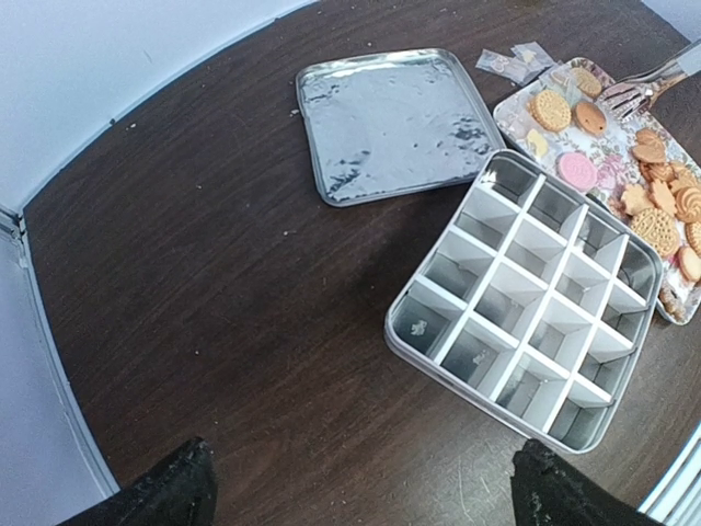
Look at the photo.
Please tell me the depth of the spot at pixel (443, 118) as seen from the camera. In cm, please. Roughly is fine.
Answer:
35 cm
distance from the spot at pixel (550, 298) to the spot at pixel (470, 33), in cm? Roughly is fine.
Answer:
36 cm
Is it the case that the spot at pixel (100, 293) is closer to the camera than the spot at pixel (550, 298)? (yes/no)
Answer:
no
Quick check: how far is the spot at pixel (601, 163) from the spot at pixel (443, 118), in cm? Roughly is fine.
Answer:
18 cm
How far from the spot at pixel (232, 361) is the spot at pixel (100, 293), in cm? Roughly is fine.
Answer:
17 cm
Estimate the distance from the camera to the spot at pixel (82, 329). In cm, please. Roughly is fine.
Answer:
30 cm
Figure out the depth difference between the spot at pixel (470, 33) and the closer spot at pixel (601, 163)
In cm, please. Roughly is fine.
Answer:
7 cm
